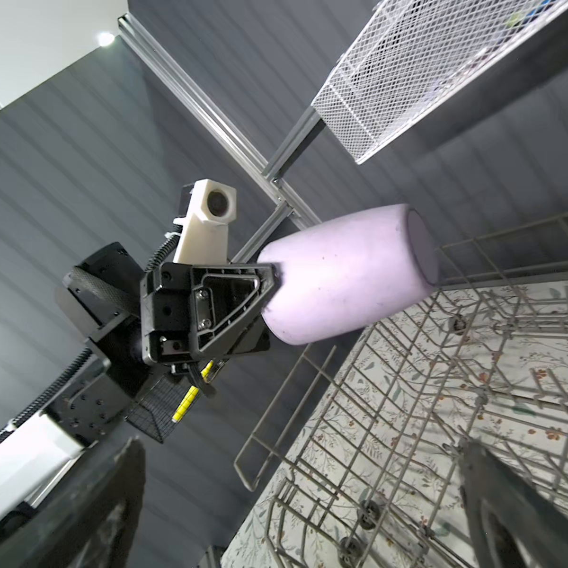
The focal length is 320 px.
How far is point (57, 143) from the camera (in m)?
0.687
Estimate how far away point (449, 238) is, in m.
0.646
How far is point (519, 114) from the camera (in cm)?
41.1
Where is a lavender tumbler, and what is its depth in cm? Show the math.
Position in the image: (359, 267)
Edges: (329, 221), (364, 326)
Apparent span = sqrt((364 - 329)^2 + (326 - 221)^2) = 111 px
Real span: about 6.6 cm
Distance from the camera = focal length * real span / apparent span = 320 * 6.6 / 111 = 19.0 cm
